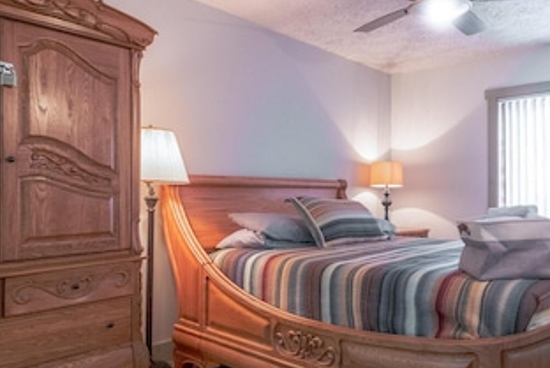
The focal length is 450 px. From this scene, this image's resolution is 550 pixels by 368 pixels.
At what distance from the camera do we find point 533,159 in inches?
160

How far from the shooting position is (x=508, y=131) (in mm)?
4254

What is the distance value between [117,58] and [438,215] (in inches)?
144

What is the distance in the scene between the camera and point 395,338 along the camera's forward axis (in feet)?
5.81

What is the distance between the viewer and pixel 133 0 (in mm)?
3176

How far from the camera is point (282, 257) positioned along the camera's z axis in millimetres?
2443

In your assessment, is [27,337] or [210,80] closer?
[27,337]

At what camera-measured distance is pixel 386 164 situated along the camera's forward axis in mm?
4602

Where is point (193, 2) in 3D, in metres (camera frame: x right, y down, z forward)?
(-0.56, -1.32, 3.47)

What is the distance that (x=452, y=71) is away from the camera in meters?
4.66

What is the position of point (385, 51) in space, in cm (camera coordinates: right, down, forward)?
(113, -131, 442)

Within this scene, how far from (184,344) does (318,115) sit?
8.00ft

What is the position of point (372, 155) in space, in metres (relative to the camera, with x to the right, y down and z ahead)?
(1.13, -0.31, 4.94)

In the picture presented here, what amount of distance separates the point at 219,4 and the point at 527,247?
2843mm

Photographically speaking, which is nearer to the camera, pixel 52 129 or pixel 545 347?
pixel 545 347

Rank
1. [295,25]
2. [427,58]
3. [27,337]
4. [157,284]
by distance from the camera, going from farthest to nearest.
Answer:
[427,58]
[295,25]
[157,284]
[27,337]

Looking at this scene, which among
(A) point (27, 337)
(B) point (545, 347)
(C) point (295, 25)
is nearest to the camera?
(B) point (545, 347)

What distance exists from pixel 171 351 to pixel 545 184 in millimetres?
3590

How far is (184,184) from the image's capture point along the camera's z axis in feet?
9.68

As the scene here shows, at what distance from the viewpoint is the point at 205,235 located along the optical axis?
10.4 ft

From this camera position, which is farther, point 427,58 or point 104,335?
point 427,58

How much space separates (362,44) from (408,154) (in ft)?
4.67

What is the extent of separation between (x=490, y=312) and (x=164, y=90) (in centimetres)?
256
